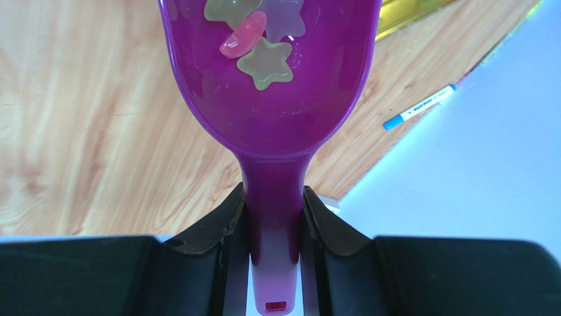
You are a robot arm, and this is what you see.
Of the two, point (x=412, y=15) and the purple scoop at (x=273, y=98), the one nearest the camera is the purple scoop at (x=273, y=98).
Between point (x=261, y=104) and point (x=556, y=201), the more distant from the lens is point (x=556, y=201).
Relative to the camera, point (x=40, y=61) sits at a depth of 24 cm.
